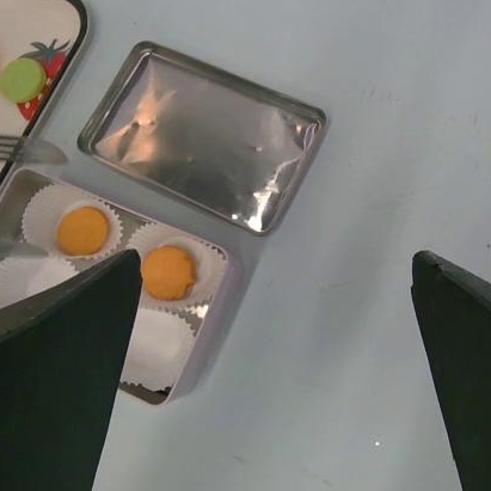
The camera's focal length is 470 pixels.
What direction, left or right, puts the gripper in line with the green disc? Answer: left
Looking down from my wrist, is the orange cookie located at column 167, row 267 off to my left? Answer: yes
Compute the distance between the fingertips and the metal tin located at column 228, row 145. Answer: ~25.8 cm
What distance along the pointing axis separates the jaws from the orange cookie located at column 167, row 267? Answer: ~10.7 cm
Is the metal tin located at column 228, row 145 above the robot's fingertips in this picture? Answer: yes
